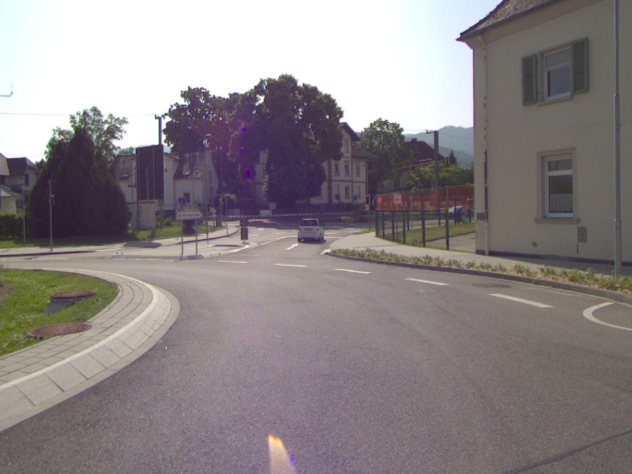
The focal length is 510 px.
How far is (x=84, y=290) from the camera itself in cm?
815

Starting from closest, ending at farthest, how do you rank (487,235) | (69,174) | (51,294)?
(51,294), (487,235), (69,174)

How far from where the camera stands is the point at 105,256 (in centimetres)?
1942

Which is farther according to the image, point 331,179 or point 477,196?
point 331,179

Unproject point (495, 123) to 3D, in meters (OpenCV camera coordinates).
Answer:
(6.94, -4.33, 20.80)

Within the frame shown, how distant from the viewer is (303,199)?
76.6 m

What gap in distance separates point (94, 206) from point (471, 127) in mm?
24481

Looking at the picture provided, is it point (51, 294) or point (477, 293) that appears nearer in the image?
point (51, 294)

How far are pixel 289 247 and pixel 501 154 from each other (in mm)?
10512

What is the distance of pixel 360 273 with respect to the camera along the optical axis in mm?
13105

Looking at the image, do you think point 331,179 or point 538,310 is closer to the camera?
point 538,310

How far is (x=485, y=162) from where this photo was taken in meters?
21.3

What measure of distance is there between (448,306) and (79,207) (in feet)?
100

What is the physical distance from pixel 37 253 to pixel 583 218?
70.4 ft

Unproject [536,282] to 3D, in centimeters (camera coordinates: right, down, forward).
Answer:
(467, 93, 1167)

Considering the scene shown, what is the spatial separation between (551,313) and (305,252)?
1300 centimetres

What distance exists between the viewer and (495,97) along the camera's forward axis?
20749 millimetres

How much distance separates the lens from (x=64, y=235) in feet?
101

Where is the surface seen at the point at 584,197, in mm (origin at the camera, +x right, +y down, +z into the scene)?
(8795, -1299, 18060)

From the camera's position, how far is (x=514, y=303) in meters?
9.12

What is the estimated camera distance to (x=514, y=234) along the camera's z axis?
803 inches

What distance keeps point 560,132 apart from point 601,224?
130 inches

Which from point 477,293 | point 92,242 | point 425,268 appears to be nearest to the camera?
point 477,293
